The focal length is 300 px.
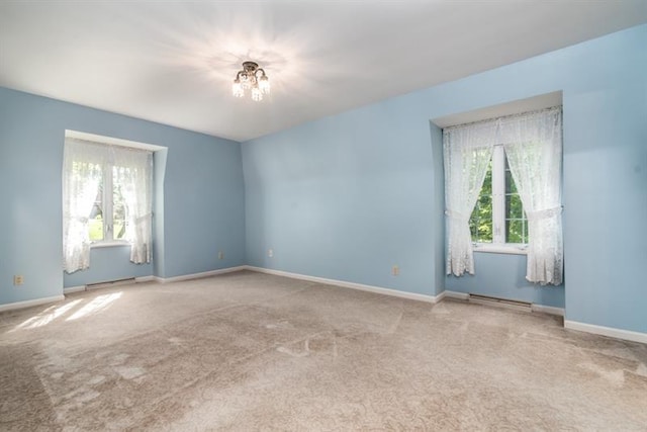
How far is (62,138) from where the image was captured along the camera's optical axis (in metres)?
3.85

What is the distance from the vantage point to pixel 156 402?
1774mm

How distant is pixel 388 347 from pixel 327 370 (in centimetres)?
64

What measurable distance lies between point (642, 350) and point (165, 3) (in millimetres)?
4401

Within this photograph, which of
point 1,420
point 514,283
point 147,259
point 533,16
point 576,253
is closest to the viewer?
point 1,420

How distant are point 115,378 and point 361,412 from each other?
1671mm

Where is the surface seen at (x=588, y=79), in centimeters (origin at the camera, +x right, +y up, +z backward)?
(237, 122, -264)

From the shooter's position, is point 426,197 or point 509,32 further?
point 426,197

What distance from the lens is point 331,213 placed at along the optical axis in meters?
4.71

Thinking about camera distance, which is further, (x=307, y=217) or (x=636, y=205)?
(x=307, y=217)

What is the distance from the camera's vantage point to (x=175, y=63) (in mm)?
2801

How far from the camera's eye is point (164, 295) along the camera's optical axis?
4121mm

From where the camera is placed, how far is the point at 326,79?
319 cm

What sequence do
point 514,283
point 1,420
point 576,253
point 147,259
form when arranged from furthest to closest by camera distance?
point 147,259
point 514,283
point 576,253
point 1,420

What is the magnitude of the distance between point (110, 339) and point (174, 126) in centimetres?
348

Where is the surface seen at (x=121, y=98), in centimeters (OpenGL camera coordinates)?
(-252, 146, -368)

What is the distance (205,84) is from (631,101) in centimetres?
401

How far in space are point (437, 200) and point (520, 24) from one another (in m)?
1.95

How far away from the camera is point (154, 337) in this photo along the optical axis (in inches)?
106

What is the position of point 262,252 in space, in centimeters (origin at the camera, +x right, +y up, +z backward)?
(-121, -72, -582)

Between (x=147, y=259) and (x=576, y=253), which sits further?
(x=147, y=259)

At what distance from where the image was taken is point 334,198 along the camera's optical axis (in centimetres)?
466

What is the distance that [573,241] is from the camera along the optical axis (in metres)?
2.75
